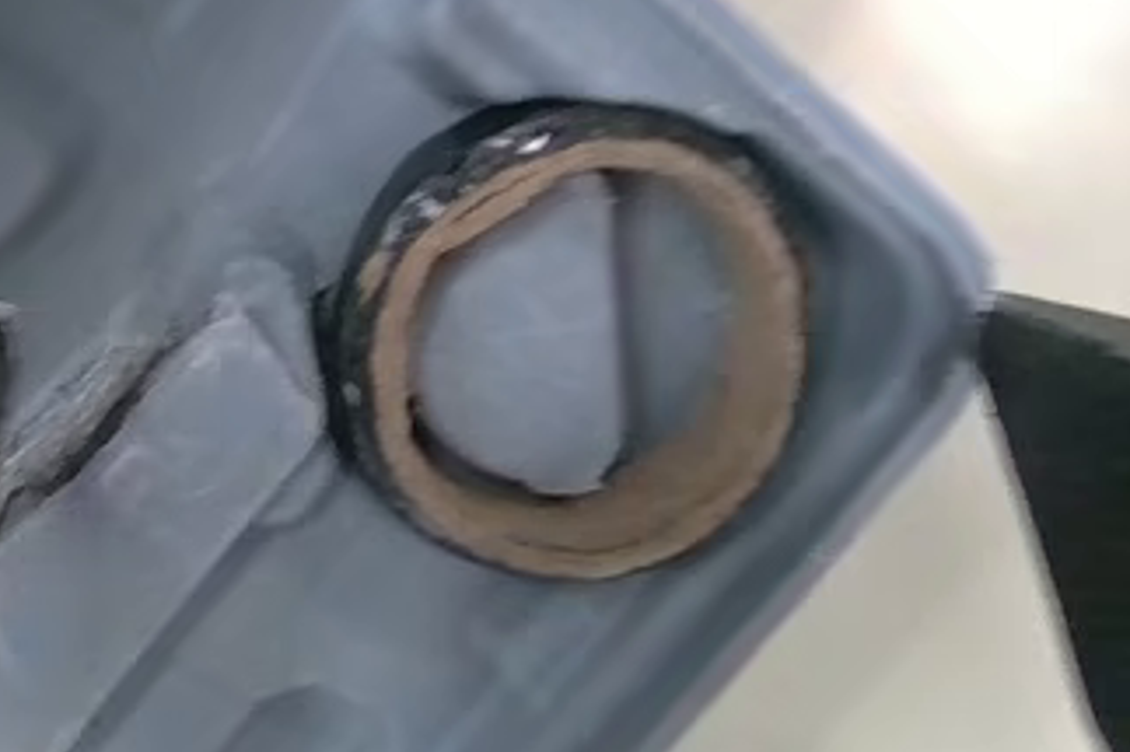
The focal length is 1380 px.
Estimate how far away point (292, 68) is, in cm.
11.0
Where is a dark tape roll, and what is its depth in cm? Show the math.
Pixel: (474, 176)
Endpoints: (322, 317), (807, 359)
Span in the image = √((807 − 322)² + (359 − 317)²) = 487 px
Actual span ≈ 4.1 cm
Depth = focal length × actual span / span in the image = 1380 × 4.1 / 487 = 11.6 cm
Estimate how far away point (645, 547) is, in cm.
11.8
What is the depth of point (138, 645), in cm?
12.1
